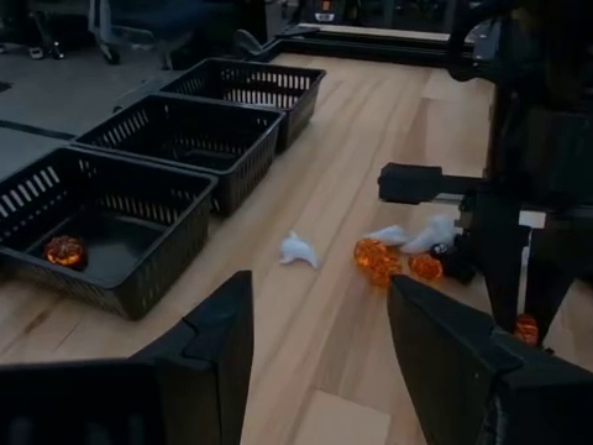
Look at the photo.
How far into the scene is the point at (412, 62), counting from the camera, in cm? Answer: Relative to the camera, the point at (412, 62) sits at a depth of 59.0cm.
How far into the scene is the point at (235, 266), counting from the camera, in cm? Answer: Relative to the camera, the point at (235, 266) sits at a depth of 29.0cm.
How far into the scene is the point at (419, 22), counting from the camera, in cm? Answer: Relative to the camera, the point at (419, 22) sits at a depth of 286.2cm.
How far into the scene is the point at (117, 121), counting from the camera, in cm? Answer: Relative to the camera, the point at (117, 121) sits at a depth of 37.1cm.
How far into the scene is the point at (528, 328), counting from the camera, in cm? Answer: Relative to the camera, the point at (528, 328) sits at a depth of 21.5cm.
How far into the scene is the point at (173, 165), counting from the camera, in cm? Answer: Relative to the camera, the point at (173, 165) sits at a depth of 29.5cm.
